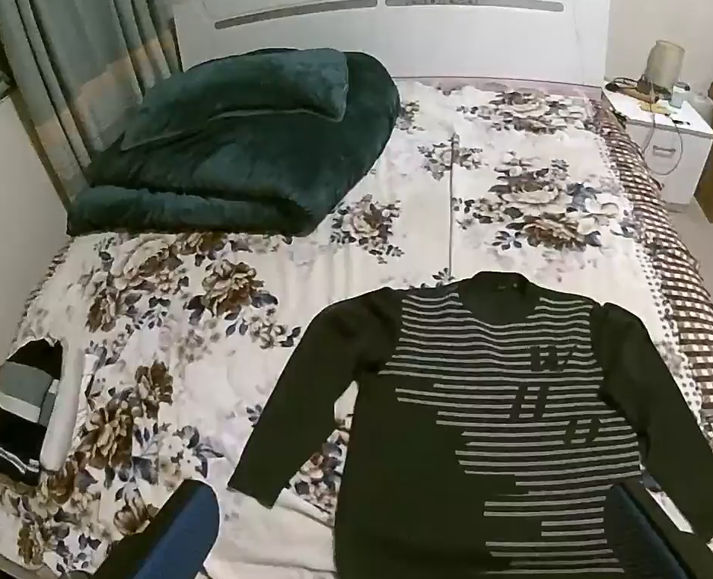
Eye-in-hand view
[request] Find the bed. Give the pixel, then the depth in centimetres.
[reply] x=255, y=302, 96.5 centimeters
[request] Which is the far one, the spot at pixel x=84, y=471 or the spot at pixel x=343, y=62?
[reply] spot at pixel x=343, y=62
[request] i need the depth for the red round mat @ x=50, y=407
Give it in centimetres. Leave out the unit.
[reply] No red round mat in this image
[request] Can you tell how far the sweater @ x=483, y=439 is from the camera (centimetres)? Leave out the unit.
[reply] 69.2
